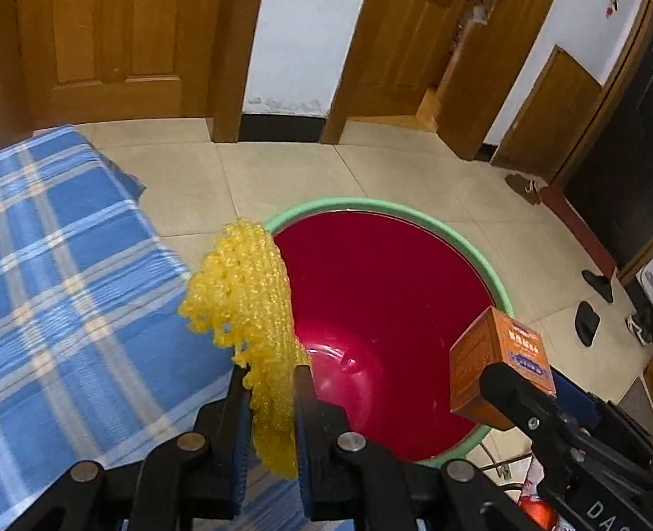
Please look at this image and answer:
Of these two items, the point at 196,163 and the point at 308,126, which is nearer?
the point at 196,163

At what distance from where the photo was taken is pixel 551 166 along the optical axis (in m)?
2.14

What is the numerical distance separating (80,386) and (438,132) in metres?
2.20

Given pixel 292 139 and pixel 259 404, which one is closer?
pixel 259 404

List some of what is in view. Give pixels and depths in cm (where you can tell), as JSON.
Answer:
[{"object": "blue checked tablecloth", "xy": [51, 306], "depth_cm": 15.7}, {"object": "yellow foam net", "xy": [247, 295]}]

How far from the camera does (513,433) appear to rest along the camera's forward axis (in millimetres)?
840

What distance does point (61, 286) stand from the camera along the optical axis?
0.17 meters

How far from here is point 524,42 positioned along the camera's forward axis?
130.4cm

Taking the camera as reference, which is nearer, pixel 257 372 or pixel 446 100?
pixel 257 372

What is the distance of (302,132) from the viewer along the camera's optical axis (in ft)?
4.47

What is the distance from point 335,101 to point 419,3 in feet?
2.57

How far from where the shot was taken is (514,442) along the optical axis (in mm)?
820

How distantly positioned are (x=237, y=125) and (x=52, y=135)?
3.435 feet

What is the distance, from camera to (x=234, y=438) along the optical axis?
7.5cm

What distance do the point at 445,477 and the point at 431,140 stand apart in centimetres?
204.1

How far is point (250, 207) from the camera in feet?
3.54

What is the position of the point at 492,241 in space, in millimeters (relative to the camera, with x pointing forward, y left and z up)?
(1385, -708, 108)

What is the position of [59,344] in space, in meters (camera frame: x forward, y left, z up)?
(0.146, 0.141, -0.041)
